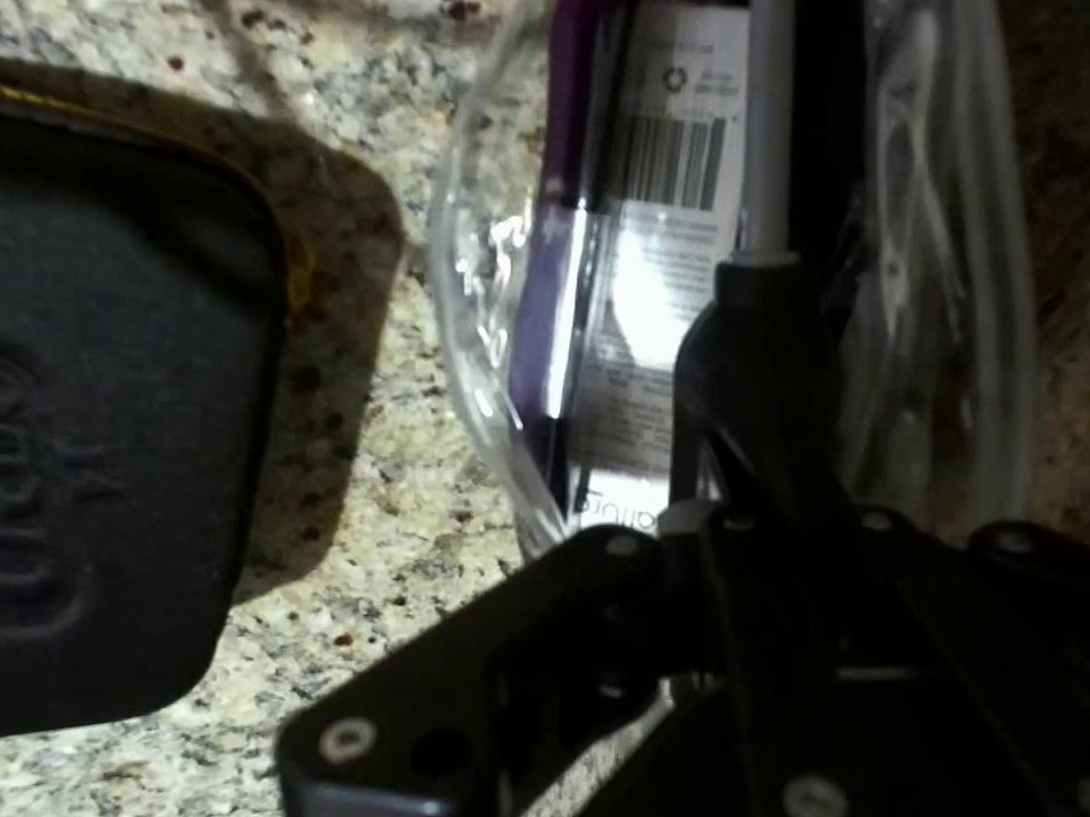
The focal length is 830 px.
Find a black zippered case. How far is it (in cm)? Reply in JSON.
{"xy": [77, 431], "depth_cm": 16.3}
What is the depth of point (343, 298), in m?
0.230
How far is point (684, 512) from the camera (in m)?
0.140
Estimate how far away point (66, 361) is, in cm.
15.8
